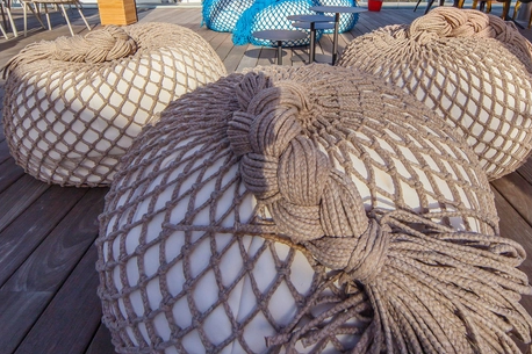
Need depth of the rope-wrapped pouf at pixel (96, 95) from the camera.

1.90 m

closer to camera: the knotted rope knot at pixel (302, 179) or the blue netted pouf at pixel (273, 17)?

The knotted rope knot

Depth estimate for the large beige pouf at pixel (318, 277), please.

1.09 m

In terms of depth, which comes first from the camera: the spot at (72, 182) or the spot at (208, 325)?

The spot at (208, 325)

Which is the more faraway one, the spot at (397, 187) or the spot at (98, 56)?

The spot at (98, 56)

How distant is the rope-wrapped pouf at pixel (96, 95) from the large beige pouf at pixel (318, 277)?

1.23 m

